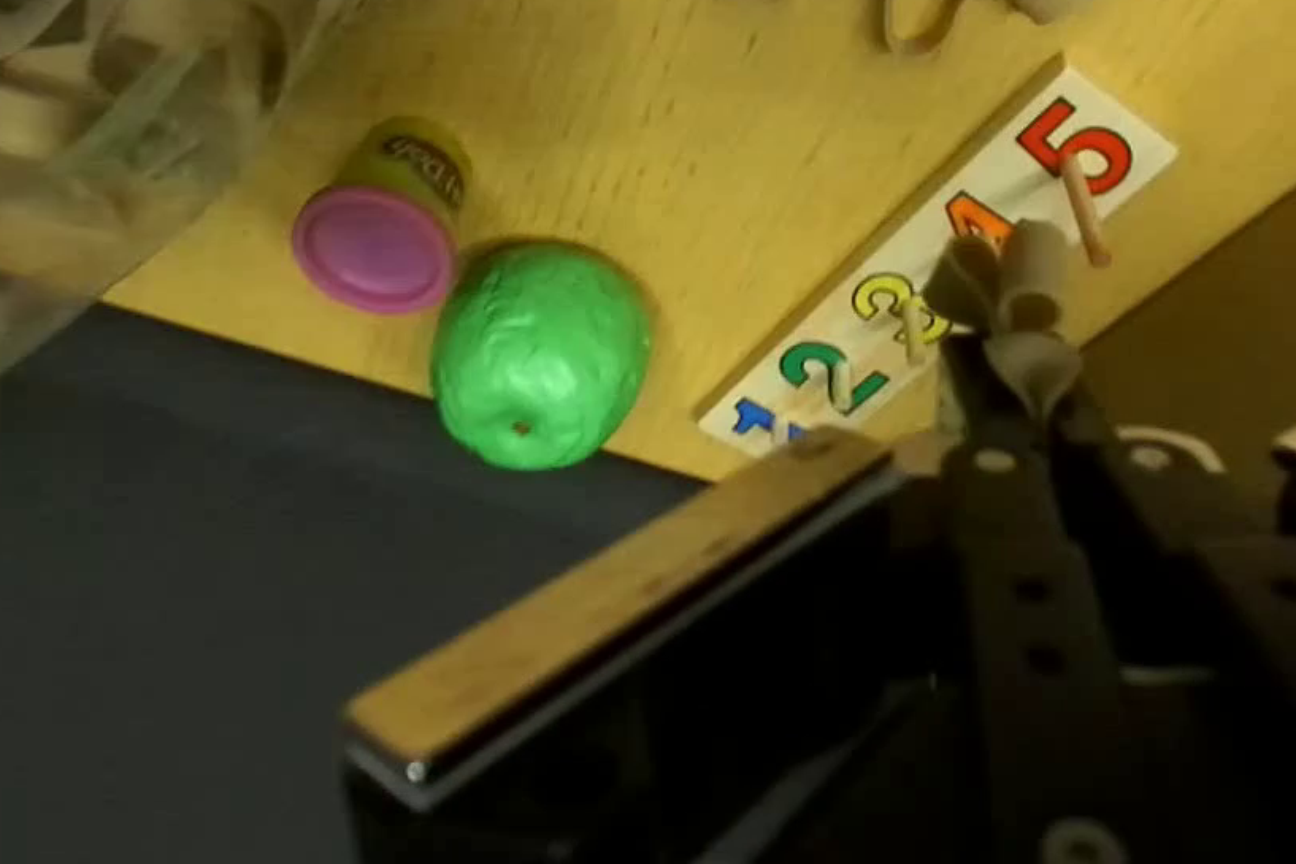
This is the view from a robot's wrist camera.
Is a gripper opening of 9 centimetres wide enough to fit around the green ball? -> Yes
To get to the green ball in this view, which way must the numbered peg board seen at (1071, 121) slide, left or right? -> Left
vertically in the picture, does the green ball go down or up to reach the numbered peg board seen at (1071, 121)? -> Up
